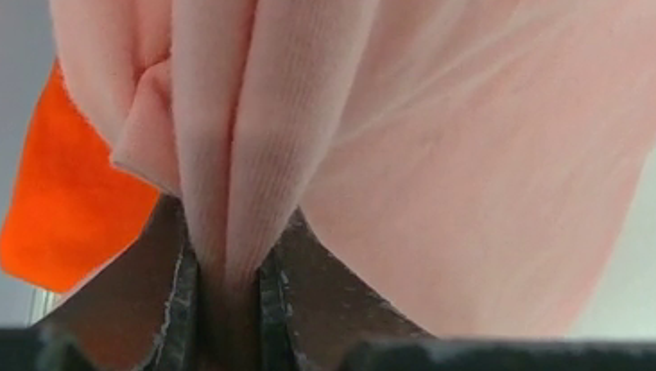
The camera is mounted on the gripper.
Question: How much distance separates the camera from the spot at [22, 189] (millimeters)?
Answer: 378 mm

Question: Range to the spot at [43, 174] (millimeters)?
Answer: 378 mm

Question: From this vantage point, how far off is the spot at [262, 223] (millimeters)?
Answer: 113 mm

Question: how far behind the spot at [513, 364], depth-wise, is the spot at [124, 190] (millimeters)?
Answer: 343 mm

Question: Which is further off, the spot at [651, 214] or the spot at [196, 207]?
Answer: the spot at [651, 214]

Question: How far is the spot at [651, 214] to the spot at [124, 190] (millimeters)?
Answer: 263 mm

